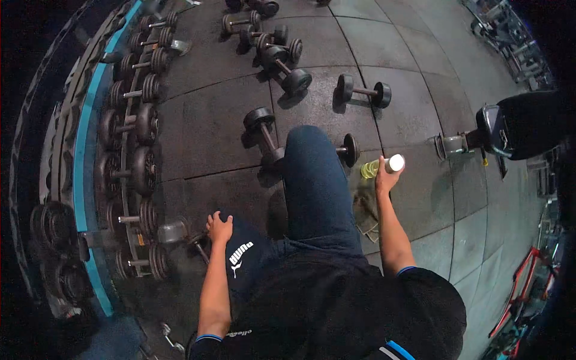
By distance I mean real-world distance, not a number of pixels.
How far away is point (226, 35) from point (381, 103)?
0.933 meters

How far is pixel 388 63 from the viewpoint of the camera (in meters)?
0.840

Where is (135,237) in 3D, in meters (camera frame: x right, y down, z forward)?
(-0.737, 0.258, 0.638)

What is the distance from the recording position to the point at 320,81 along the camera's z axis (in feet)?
2.751

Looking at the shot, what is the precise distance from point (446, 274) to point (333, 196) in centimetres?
108.1

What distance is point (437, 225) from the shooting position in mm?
780

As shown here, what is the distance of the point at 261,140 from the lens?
2.556 feet

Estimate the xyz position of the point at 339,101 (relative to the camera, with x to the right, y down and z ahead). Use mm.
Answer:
(249, -397, 809)

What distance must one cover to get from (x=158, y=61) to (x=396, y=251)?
3.997 ft

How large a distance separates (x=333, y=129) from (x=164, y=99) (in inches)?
38.54

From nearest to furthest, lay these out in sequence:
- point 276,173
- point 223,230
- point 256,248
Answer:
point 256,248, point 223,230, point 276,173

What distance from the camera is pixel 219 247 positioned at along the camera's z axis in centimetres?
52.5

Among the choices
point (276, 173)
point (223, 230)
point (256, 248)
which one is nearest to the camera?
point (256, 248)

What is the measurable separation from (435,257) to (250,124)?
123.5cm

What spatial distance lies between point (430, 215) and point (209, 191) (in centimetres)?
117.2

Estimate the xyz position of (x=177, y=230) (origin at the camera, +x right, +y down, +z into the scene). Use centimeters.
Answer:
(-57.2, 24.2, 81.5)

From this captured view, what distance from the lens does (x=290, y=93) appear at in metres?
0.786

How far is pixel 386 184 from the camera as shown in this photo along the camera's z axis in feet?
1.782

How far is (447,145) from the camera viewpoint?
74.9cm

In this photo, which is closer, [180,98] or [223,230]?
[223,230]

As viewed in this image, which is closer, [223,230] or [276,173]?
[223,230]

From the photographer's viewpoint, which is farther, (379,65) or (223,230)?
(379,65)

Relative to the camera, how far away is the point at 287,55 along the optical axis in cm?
76.4
